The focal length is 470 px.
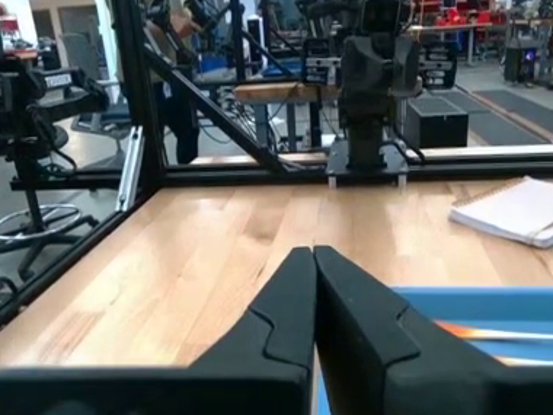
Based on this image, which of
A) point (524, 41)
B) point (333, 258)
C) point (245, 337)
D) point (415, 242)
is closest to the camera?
point (245, 337)

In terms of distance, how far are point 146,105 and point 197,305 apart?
410mm

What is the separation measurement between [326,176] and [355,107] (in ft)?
0.442

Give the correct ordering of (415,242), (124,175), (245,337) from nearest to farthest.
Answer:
1. (245,337)
2. (415,242)
3. (124,175)

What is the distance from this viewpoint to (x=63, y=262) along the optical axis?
55.9 cm

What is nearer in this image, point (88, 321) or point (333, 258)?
point (333, 258)

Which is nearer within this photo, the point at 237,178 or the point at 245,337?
the point at 245,337

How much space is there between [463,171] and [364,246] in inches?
10.32

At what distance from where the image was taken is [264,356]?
61 mm

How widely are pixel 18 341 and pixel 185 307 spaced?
152 mm

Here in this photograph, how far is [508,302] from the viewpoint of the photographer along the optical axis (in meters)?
0.401

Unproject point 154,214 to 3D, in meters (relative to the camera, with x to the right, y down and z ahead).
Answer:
(-0.181, 0.010, 0.702)

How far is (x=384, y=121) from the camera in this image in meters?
0.697

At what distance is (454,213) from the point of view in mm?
594

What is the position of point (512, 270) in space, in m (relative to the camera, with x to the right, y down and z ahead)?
(0.236, 0.062, 0.477)

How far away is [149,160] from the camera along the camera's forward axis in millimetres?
782

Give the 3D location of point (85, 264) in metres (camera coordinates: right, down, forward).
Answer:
(-0.229, 0.068, 0.565)

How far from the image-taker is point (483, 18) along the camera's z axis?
15.370 feet

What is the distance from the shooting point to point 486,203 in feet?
1.978

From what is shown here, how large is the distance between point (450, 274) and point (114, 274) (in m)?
0.362

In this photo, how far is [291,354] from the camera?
61 mm

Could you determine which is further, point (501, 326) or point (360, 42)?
point (360, 42)
